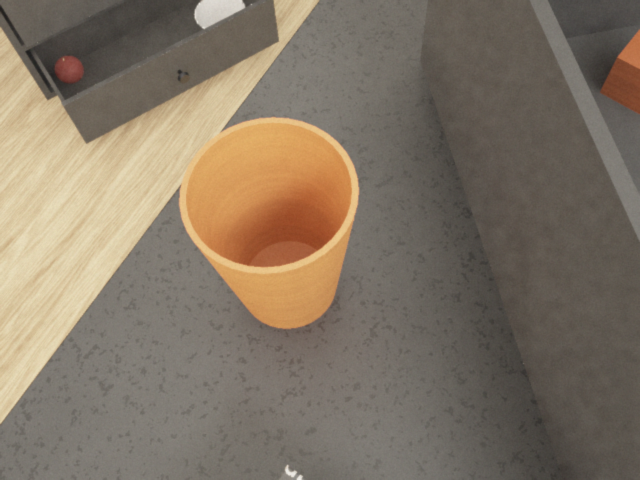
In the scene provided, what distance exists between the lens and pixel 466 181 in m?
0.434

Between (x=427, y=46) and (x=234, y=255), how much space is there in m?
0.195

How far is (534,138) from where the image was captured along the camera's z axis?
1.018 feet

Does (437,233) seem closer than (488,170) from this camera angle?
No

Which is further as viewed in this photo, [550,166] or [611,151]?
[550,166]

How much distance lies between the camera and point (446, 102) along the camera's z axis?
17.45 inches

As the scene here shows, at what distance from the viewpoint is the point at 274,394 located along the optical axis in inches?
15.35

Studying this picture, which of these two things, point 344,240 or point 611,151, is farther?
point 344,240

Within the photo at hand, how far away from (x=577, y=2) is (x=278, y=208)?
24.6cm

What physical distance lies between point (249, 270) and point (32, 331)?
1242 mm

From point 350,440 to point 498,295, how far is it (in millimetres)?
122

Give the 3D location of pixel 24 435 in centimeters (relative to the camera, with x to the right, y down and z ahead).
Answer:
(-16.5, 10.9, 38.6)

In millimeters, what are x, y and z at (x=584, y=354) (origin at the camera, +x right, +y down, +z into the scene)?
(116, 50, 303)

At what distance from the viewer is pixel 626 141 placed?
0.450 m

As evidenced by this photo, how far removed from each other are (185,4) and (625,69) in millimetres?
1495

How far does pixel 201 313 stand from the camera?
41.3 centimetres

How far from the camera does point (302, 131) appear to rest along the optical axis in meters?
0.338

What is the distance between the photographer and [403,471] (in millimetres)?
369

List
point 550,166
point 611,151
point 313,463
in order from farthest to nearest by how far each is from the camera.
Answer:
1. point 313,463
2. point 550,166
3. point 611,151

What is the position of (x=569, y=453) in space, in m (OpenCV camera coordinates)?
(0.125, 0.107, 0.347)

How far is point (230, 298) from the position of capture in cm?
41.7

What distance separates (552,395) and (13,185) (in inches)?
57.68

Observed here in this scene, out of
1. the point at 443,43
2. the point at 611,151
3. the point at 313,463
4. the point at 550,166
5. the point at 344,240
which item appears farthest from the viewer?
the point at 443,43
